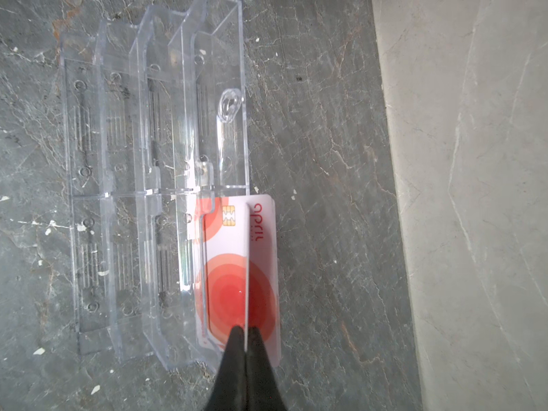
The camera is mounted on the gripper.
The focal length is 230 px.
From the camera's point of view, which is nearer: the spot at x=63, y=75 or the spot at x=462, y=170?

spot at x=63, y=75

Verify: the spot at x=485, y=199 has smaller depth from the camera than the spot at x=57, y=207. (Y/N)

N.

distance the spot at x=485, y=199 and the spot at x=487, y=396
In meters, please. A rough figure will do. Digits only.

0.30

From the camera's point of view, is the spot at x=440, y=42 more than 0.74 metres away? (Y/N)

N.

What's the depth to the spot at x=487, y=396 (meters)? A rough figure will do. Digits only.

0.41

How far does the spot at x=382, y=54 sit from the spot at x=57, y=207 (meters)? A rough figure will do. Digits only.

0.48

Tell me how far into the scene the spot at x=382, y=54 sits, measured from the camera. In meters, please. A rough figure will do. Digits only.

0.40

